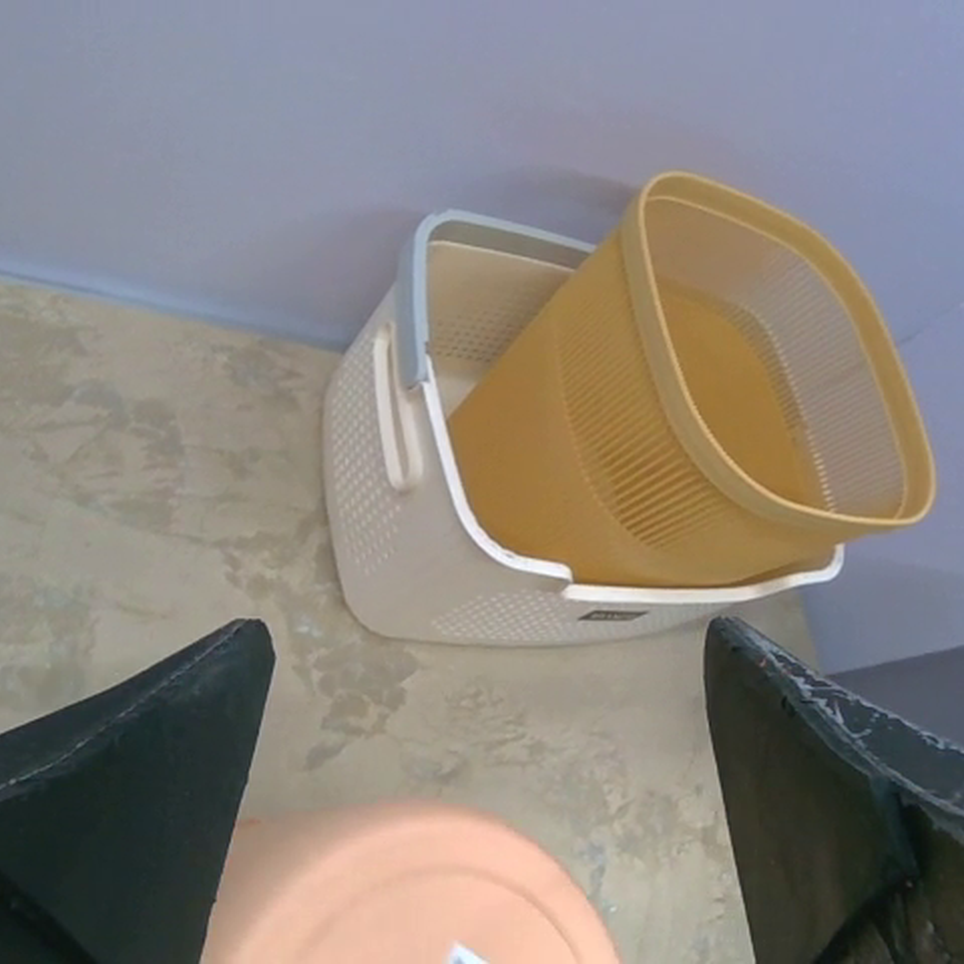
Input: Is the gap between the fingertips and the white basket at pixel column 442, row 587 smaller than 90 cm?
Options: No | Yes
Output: Yes
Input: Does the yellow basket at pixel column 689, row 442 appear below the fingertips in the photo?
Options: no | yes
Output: no
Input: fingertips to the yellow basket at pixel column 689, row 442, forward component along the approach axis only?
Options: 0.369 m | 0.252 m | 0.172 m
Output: 0.252 m
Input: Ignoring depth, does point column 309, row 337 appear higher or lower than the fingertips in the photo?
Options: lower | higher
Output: higher
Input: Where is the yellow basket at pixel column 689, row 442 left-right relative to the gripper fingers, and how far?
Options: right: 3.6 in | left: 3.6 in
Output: right: 3.6 in
